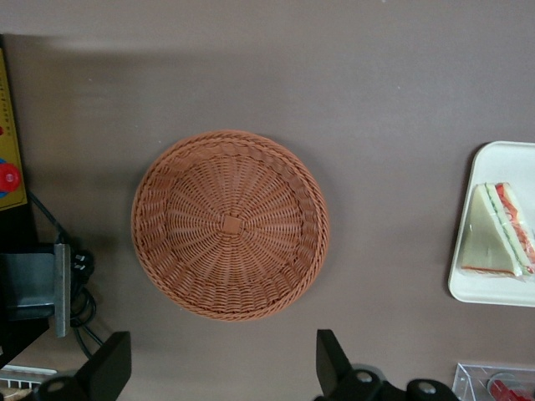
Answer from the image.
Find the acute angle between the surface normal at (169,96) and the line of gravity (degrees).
0 deg
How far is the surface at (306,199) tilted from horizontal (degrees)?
62 deg
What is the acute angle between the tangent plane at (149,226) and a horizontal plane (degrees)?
56 deg
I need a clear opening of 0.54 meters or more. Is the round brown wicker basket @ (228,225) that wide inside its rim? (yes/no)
no
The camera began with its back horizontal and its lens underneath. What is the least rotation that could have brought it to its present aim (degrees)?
12 deg
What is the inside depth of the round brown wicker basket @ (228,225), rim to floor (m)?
0.05 meters
